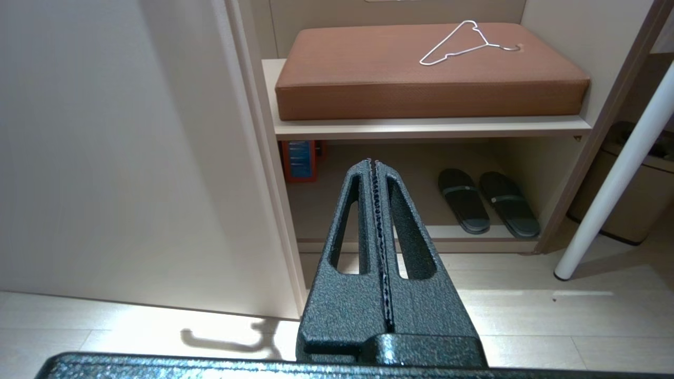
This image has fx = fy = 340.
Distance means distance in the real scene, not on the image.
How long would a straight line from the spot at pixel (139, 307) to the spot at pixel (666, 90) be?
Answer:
125.1cm
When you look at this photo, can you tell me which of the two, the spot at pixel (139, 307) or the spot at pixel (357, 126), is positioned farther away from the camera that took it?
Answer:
the spot at pixel (139, 307)
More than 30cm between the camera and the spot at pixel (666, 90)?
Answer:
yep
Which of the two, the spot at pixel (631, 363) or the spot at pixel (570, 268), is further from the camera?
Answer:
the spot at pixel (570, 268)
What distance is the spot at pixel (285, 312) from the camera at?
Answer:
85.6cm
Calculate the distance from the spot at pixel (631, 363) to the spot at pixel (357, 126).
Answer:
81.0cm
